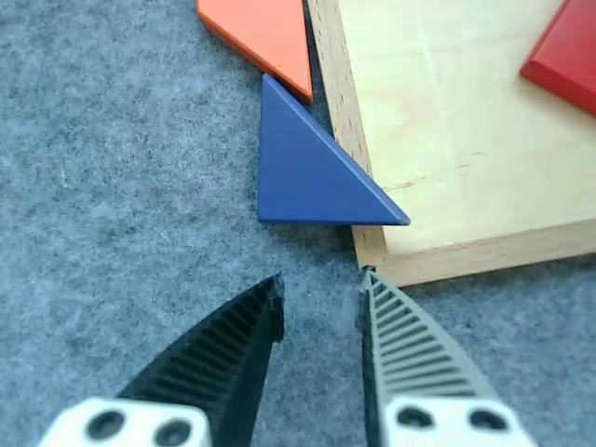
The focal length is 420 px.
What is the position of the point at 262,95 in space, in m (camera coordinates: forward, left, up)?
(0.133, 0.011, 0.040)

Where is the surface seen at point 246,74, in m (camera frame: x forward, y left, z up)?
(0.144, 0.018, 0.051)

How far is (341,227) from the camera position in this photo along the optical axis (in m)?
0.136

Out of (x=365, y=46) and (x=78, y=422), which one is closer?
(x=78, y=422)

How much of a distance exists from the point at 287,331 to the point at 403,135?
7.3cm

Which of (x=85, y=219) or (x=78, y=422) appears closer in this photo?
(x=78, y=422)

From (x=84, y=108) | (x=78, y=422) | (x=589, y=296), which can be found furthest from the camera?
(x=84, y=108)

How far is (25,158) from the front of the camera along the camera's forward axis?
5.88 inches

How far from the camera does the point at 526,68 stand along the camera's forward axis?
129mm

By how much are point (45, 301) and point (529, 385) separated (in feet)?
0.515

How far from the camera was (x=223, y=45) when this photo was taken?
5.76 inches

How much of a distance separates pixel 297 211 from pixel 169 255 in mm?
48

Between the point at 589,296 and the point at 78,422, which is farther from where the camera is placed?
the point at 589,296

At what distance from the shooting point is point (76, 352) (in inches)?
5.50

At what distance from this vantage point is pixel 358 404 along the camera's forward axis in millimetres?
130

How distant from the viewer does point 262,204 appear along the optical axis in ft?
0.427

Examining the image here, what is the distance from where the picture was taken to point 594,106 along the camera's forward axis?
12.5 cm

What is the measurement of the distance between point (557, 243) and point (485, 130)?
0.131 ft

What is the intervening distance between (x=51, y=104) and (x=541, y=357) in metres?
0.182

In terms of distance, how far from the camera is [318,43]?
0.134 metres

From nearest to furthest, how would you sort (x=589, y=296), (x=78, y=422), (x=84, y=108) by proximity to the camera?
(x=78, y=422) < (x=589, y=296) < (x=84, y=108)

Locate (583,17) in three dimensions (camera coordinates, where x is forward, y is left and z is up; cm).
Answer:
(12.4, -8.5, 6.1)
